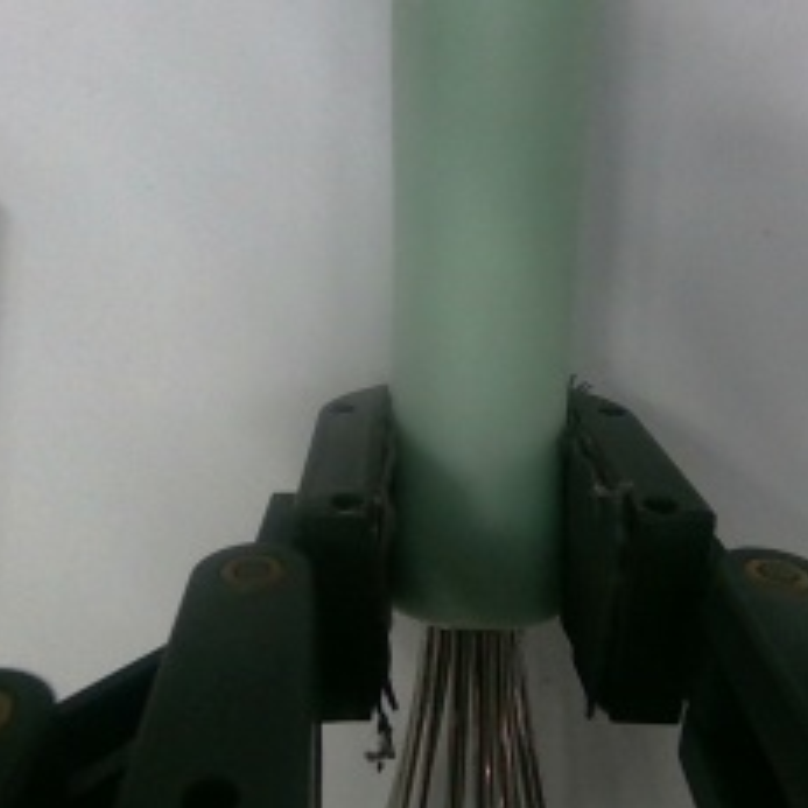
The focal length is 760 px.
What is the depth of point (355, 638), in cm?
7.6
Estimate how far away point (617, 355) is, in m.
0.11
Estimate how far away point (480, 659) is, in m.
0.09
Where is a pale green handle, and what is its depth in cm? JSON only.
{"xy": [491, 54], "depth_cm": 7.6}
